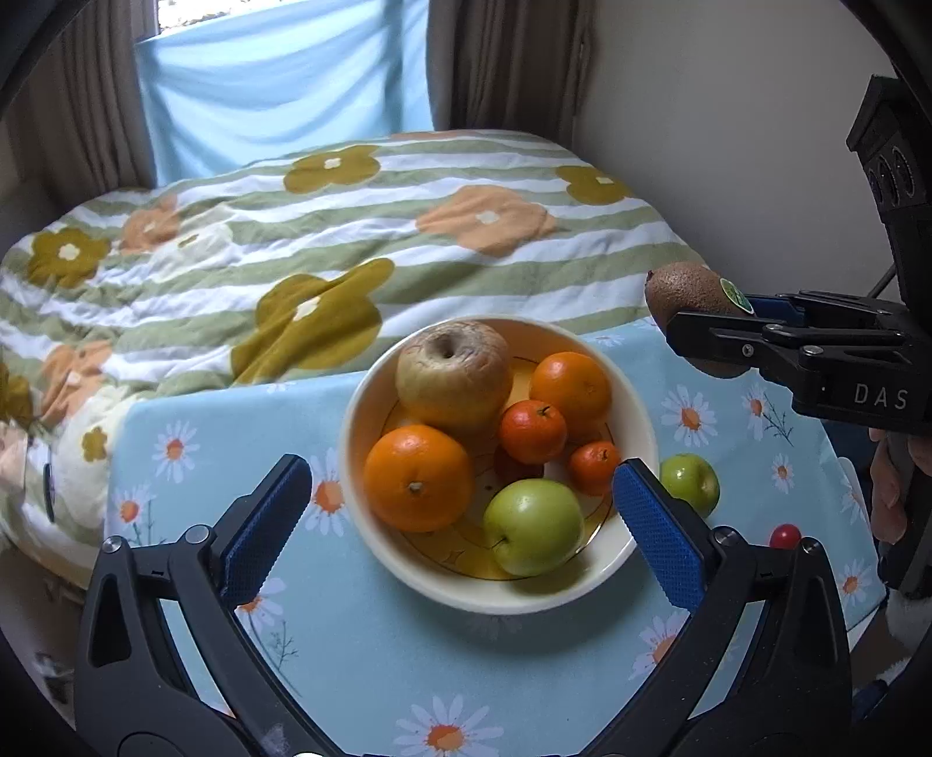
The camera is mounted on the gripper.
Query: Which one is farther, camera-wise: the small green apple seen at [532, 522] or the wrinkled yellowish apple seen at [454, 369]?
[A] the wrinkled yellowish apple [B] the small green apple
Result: [A] the wrinkled yellowish apple
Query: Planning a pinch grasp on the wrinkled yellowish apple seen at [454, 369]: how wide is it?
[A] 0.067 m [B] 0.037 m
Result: [A] 0.067 m
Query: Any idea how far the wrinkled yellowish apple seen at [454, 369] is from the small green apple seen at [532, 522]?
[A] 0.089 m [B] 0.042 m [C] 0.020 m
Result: [A] 0.089 m
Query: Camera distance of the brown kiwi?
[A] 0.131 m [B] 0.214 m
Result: [A] 0.131 m
